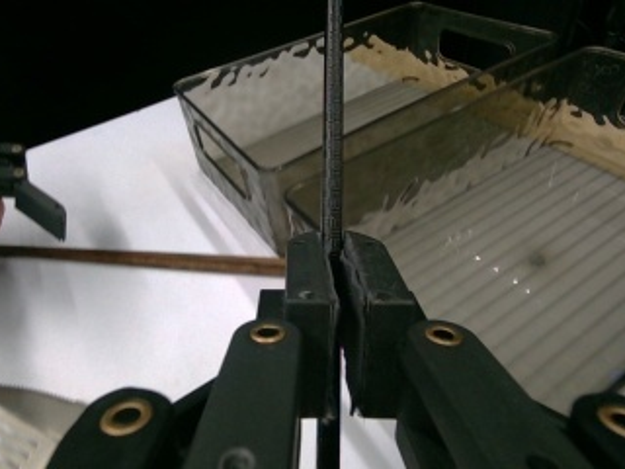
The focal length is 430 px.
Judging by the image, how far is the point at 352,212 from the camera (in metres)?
0.266

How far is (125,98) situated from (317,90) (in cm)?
52.4

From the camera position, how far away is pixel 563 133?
0.344m

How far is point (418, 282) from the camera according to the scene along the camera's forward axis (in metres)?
0.264

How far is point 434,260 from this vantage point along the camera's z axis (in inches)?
10.85

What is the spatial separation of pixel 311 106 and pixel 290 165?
199 millimetres

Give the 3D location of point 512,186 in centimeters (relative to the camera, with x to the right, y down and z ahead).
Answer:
(14.7, -3.5, 32.1)

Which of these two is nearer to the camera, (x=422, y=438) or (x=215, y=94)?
(x=422, y=438)

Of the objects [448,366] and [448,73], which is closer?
[448,366]

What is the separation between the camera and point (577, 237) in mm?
280

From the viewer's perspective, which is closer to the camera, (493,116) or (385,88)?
(493,116)

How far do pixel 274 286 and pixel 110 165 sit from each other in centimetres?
23.5

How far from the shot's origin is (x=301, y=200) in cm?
22.5

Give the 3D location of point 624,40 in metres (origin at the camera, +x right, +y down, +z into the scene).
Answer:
(0.952, -0.596, 1.349)

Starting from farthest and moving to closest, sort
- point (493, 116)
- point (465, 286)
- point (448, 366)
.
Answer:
point (493, 116)
point (465, 286)
point (448, 366)

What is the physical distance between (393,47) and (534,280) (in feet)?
0.932

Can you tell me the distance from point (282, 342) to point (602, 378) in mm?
211

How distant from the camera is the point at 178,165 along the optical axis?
1.269 feet

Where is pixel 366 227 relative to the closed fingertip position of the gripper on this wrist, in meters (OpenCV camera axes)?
(0.033, -0.011, 0.171)

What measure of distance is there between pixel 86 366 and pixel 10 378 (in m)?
0.047

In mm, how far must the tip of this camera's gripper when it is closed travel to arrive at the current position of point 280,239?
164

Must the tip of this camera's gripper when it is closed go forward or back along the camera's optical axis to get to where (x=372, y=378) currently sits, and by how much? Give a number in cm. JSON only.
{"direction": "back", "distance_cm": 3.8}

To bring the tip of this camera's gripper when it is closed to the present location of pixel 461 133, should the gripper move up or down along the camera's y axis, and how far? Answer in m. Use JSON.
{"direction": "up", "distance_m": 0.071}

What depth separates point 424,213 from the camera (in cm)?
30.8

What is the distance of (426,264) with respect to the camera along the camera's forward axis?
0.274m

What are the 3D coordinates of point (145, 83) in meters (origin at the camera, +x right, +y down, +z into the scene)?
(-0.315, -0.286, 0.783)

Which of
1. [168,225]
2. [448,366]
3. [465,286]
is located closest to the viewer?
[448,366]
